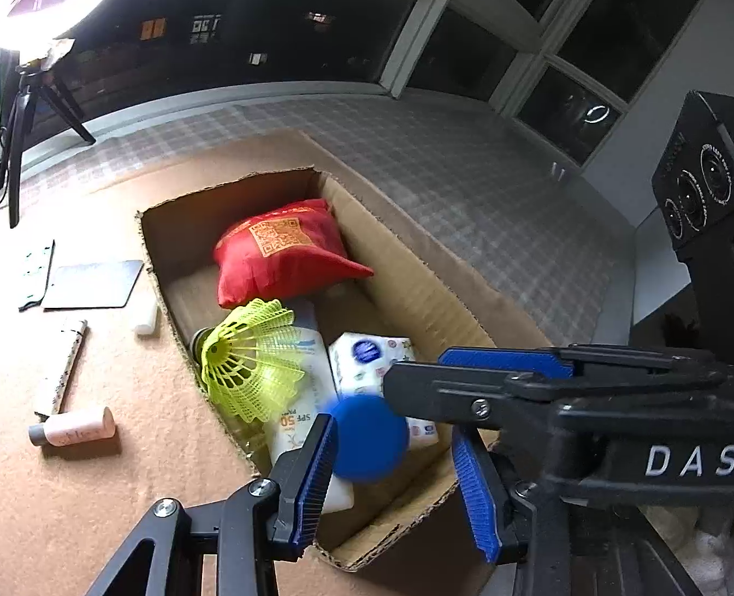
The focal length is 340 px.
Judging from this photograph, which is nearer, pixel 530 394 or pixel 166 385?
pixel 530 394

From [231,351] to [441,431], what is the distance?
0.512 ft

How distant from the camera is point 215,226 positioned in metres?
0.261

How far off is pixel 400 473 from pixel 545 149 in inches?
57.91

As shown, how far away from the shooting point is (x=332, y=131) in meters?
0.556

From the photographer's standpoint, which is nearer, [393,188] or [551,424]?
[551,424]

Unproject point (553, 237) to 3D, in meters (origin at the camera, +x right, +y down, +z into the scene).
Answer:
(0.366, -0.130, 0.589)

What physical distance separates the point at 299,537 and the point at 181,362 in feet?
0.672

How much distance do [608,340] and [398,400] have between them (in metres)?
0.504

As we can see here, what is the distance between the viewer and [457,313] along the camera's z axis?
9.94 inches

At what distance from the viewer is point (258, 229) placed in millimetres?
237

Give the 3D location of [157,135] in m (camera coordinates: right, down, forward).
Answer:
(-0.338, -0.269, 0.418)

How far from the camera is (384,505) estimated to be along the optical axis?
0.198m

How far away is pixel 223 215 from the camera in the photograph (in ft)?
0.861

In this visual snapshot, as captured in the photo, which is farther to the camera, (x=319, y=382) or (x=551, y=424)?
(x=319, y=382)

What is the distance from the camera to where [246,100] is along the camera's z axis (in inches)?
22.45

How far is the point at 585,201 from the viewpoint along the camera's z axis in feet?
3.018

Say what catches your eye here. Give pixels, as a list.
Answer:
- brown mat [120,509]
- pink tube [79,427]
